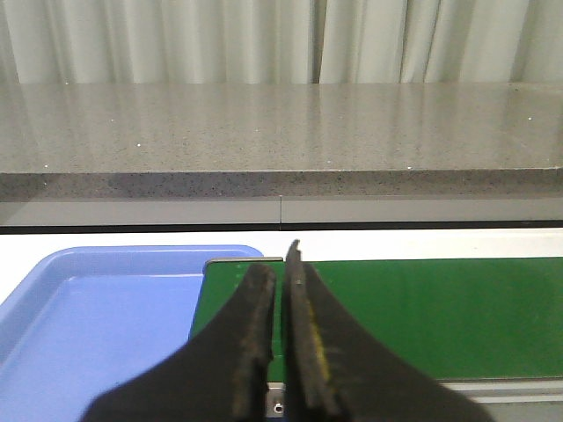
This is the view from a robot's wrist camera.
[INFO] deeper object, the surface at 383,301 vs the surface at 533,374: the surface at 383,301
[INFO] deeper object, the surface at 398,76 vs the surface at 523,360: the surface at 398,76
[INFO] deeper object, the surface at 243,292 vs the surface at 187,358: the surface at 243,292
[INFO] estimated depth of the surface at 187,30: 107.3 cm
